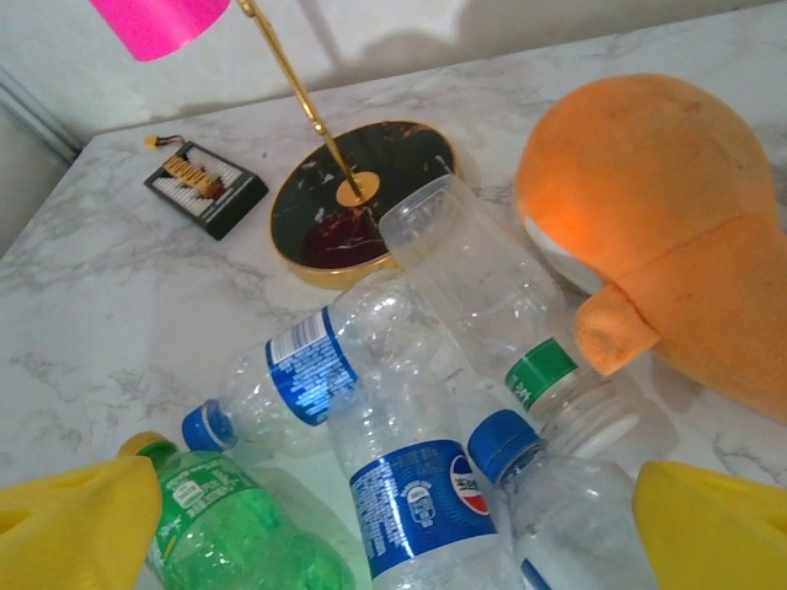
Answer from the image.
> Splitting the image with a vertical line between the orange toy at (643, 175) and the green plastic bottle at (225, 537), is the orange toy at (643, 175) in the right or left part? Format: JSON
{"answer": "right"}
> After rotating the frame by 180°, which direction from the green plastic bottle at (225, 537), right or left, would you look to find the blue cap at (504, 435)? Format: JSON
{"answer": "left"}
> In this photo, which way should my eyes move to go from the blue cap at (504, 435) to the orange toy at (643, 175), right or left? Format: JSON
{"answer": "right"}
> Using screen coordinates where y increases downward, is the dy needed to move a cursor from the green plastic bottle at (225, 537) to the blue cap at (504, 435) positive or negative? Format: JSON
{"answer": "negative"}
